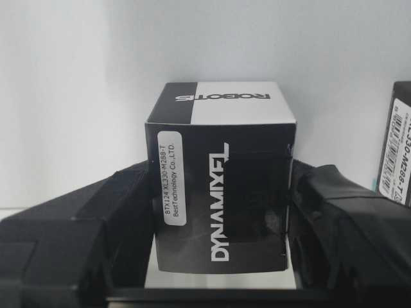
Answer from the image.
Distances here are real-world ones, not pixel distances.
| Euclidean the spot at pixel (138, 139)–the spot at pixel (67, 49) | 4.9cm |
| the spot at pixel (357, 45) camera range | 17.7cm |
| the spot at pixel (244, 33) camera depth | 17.5cm |
